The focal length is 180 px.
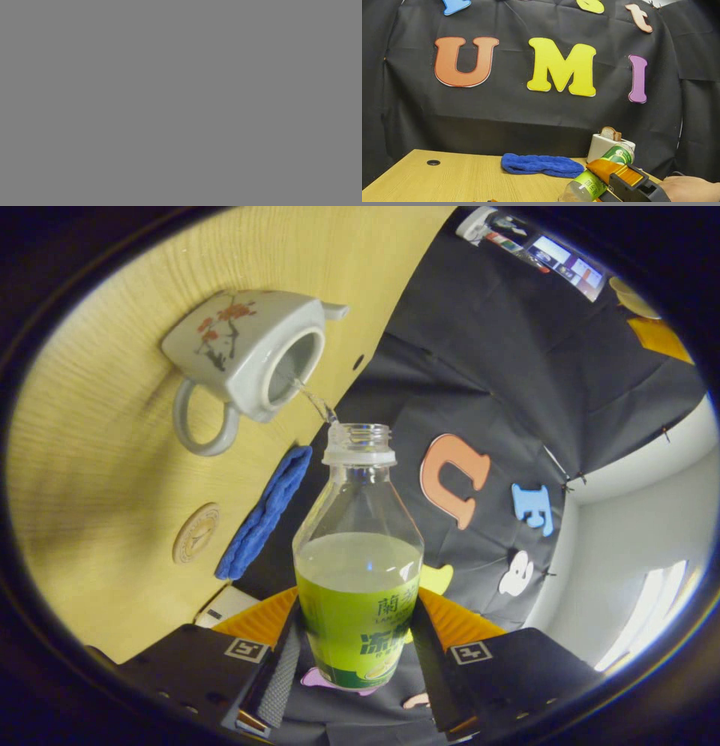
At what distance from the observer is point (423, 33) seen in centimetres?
71.5

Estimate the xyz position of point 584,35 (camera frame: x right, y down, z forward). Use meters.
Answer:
(0.259, -0.397, 0.884)

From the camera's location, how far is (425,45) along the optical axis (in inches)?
28.06

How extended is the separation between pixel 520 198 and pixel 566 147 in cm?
44.2

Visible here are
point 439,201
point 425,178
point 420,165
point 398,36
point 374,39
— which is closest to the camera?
point 439,201

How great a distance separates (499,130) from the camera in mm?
752

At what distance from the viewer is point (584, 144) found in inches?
32.94

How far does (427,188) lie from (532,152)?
1.649 ft

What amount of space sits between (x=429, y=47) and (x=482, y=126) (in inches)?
20.72

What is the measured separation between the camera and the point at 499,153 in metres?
0.751

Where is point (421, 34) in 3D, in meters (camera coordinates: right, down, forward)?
(-0.561, -0.424, 0.708)

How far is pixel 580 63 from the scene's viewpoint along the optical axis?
2.812ft

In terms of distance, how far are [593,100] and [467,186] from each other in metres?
0.694

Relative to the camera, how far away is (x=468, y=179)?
47.1 centimetres

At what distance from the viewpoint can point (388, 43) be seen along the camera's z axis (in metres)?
0.622

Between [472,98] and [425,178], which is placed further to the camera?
[472,98]

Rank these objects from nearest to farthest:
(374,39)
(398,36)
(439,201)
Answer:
(439,201) → (374,39) → (398,36)

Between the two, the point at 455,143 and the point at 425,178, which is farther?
the point at 455,143

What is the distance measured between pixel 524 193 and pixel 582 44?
800 millimetres

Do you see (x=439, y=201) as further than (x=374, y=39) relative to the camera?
No

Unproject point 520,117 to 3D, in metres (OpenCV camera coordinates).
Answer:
(-0.090, 0.080, 0.776)

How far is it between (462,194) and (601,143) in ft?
1.964

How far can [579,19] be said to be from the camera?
35.15 inches
